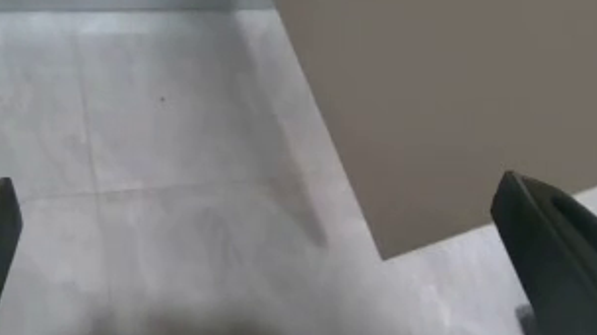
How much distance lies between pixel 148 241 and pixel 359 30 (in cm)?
37.1

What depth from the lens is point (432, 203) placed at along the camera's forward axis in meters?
0.720

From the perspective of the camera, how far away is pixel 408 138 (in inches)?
28.59

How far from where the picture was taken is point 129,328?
0.774m

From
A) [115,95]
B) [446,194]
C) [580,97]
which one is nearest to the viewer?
[580,97]

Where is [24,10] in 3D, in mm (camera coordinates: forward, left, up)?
(860, 380, 218)

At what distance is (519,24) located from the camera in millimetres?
577

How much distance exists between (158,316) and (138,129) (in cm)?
26.0

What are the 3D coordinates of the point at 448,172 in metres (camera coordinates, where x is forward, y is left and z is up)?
(0.689, -0.151, -0.007)

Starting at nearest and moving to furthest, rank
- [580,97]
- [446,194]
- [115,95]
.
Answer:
1. [580,97]
2. [446,194]
3. [115,95]

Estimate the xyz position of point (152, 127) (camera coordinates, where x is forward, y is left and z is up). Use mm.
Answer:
(882, 206, 56)

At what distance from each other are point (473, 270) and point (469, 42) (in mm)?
485

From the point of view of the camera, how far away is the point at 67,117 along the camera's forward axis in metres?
0.837

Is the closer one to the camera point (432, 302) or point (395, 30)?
point (395, 30)

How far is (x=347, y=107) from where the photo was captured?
0.807m

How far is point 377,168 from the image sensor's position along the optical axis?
0.786 meters

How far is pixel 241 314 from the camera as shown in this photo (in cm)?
83.8

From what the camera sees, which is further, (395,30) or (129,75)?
(129,75)

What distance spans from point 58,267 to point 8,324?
9.1cm

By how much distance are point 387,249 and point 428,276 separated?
19.8 cm

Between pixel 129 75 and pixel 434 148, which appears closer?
pixel 434 148

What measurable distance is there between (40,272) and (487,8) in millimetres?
574

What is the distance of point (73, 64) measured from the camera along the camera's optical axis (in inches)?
34.10
